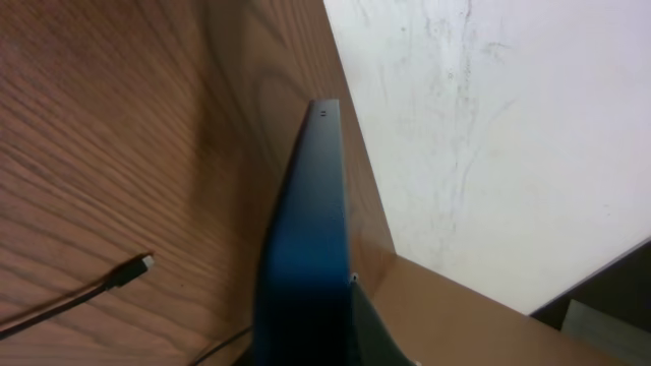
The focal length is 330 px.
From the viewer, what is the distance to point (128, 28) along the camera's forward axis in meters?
0.19

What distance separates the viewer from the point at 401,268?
93.7 centimetres

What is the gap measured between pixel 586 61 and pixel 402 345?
0.76m

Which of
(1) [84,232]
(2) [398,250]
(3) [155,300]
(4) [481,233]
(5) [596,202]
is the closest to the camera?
(1) [84,232]

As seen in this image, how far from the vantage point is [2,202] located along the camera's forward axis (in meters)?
0.17

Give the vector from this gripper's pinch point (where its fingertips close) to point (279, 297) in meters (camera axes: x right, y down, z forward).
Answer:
(-0.010, -0.008, -0.021)

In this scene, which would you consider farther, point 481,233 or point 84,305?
point 481,233

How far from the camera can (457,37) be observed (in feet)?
0.90

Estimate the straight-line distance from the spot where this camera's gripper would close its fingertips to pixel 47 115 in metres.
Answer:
0.18

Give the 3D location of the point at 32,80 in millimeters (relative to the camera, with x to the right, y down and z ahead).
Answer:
(-147, -51, 162)

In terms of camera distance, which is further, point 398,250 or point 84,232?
point 398,250

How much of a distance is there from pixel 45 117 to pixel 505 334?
91.0 cm

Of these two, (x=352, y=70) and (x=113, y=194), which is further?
(x=352, y=70)

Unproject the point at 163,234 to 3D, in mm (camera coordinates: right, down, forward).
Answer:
(-131, 40, 261)

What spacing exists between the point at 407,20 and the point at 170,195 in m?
0.25

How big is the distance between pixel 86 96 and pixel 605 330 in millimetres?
1009

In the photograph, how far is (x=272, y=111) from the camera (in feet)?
1.03

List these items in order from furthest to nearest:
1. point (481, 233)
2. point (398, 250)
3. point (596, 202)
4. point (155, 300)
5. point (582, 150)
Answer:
point (398, 250) > point (481, 233) > point (596, 202) > point (582, 150) > point (155, 300)

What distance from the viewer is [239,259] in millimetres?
355

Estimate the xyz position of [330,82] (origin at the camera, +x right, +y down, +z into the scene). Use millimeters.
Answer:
(2, -115, 377)

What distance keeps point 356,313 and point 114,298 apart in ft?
0.81

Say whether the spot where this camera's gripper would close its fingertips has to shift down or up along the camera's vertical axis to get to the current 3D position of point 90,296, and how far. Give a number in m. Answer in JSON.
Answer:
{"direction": "down", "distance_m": 0.044}

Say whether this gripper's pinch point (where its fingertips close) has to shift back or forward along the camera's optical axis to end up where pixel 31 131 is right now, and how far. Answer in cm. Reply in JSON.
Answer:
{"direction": "forward", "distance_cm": 7.4}

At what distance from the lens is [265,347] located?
0.06m

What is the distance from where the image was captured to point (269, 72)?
0.29m

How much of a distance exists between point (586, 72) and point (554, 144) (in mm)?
91

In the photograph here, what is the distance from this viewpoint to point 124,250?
0.779 ft
